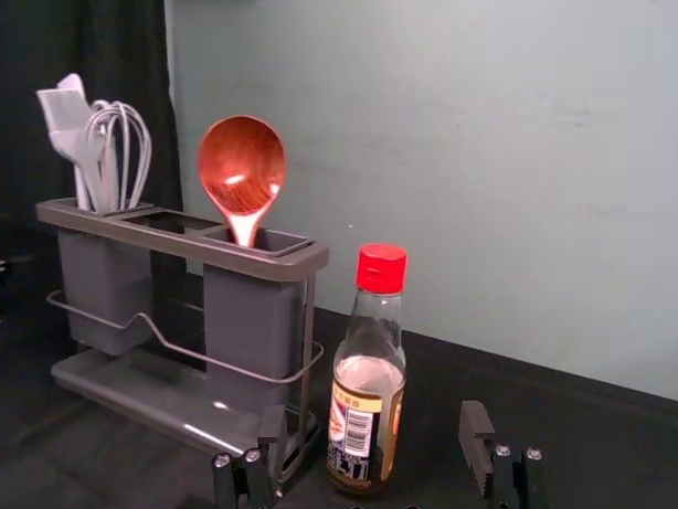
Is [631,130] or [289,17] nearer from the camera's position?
[631,130]

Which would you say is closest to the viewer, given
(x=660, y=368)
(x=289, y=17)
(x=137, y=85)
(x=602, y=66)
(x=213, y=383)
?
(x=213, y=383)

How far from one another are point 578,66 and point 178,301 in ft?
2.241

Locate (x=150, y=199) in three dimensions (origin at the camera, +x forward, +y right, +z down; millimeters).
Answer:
(982, -424, -124)

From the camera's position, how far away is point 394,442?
296 mm

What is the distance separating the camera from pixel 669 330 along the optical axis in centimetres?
69.0

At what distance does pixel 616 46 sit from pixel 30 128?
99.5 centimetres

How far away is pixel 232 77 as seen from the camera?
89.7cm

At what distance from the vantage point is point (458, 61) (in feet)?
2.349

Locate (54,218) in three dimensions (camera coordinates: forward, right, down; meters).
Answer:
(0.331, -0.216, -0.028)

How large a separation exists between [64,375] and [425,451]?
311 millimetres

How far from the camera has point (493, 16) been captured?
679 mm

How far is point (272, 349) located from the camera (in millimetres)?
284

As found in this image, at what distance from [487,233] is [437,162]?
15.3cm

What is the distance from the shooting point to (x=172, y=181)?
38.81 inches

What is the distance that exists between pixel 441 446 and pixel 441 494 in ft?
0.155

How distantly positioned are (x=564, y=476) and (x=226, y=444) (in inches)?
10.21

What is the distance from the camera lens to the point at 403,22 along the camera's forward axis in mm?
735

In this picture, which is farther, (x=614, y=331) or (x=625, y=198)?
(x=614, y=331)

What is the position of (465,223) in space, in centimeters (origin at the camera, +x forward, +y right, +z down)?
(77.9, 22.7, -5.5)

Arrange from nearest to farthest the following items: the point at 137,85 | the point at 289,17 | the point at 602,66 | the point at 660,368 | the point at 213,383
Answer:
the point at 213,383 < the point at 602,66 < the point at 660,368 < the point at 289,17 < the point at 137,85

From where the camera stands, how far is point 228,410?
0.348 meters

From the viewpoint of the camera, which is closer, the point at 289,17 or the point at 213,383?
the point at 213,383
